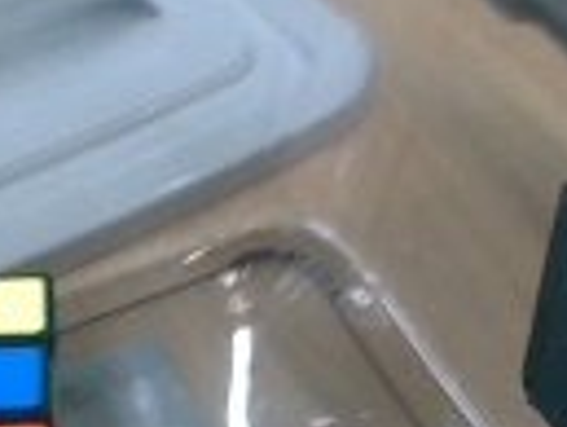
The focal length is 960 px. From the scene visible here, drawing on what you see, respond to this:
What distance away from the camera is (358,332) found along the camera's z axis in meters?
0.297

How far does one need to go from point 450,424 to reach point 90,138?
0.148 m

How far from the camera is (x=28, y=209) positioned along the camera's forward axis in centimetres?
30.7

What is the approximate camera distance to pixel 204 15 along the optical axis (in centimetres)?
37.5

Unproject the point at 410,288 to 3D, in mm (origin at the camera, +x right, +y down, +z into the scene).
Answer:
(37, 23, 310)

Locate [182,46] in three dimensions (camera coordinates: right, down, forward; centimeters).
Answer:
(-3.9, -6.4, 36.3)

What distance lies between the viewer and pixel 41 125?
0.329 m

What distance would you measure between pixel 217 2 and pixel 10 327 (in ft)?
0.675

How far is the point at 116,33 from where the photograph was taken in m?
0.363

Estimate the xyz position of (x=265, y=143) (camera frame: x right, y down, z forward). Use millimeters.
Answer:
(-7, -24, 338)

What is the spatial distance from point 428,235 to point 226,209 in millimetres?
64

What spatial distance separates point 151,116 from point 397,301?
10.6 centimetres

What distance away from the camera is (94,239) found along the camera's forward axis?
30.3 cm

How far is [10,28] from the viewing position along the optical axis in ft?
1.173

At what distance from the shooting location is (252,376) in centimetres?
28.2

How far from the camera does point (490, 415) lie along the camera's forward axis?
0.287 m
